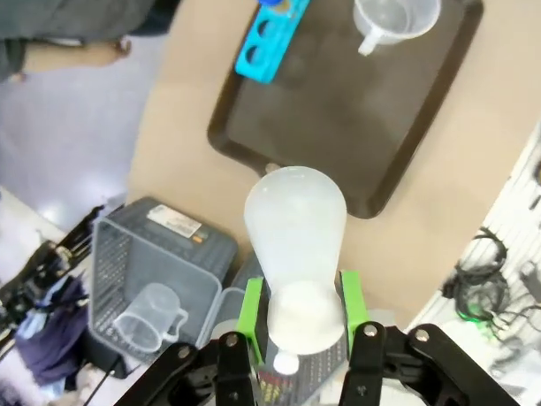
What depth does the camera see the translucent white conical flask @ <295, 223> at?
195 millimeters
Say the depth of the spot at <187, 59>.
458 millimeters
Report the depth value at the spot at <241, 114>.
472 millimeters
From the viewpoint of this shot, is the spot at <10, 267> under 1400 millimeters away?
nope
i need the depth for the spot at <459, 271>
619 millimeters
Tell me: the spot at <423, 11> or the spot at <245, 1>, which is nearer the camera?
the spot at <423, 11>
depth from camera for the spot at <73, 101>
1513 millimeters
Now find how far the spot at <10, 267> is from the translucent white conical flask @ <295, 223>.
3191 millimeters
